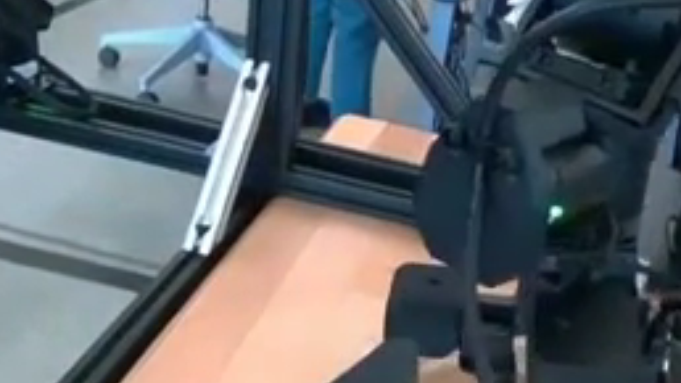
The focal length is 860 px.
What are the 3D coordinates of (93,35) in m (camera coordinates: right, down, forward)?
(-0.847, -0.543, 3.204)

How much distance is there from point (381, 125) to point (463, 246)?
0.498 meters

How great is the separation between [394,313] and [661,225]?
327 mm

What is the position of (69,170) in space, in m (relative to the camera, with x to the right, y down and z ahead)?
(-0.708, -0.053, 2.430)

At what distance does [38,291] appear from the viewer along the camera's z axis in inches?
76.35

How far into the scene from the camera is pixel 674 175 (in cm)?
63.4

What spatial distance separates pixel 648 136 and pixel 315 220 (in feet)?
1.209

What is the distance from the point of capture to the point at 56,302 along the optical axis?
1905 mm

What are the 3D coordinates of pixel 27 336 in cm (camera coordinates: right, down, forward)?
(-61.0, 29.1, 180.0)

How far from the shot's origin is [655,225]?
653mm

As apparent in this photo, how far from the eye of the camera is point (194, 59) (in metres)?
2.918

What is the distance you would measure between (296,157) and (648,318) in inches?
15.88

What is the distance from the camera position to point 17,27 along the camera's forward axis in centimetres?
73.9

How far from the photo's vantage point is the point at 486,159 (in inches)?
13.35

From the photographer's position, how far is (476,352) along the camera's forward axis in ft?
1.291

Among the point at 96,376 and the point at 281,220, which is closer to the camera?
the point at 96,376

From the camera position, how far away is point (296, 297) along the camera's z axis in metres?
0.586

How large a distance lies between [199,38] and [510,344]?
98.55 inches
